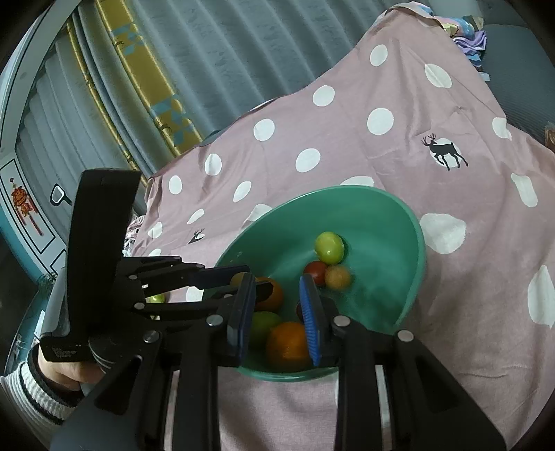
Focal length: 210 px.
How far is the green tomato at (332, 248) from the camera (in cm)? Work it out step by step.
Actual span: about 3.5 cm
Endpoints: (314, 248), (344, 248)
Apparent span = 344 - 314 = 30 px
Distance from the camera = focal length * actual span / apparent span = 210 * 3.5 / 30 = 24.5 cm
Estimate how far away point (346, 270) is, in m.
0.21
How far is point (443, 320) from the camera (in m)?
0.13
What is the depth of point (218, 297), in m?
0.14
